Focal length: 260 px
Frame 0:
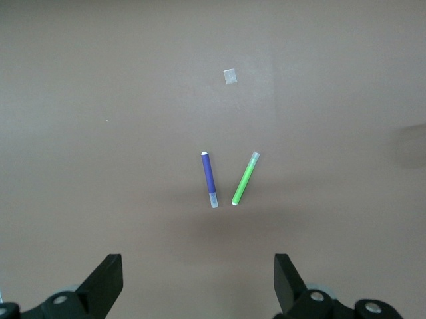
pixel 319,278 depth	60.7 centimeters
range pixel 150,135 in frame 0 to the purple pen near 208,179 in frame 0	16.8 centimeters
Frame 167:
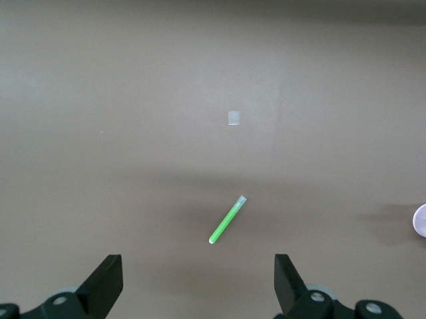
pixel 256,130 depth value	55.7 centimeters
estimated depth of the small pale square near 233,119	55.8 centimeters
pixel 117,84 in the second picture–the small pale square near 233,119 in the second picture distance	26.8 centimeters
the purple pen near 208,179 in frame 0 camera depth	59.0 centimeters
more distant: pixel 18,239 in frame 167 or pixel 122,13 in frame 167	Pixel 18,239 in frame 167
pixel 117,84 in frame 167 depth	56.7 centimeters
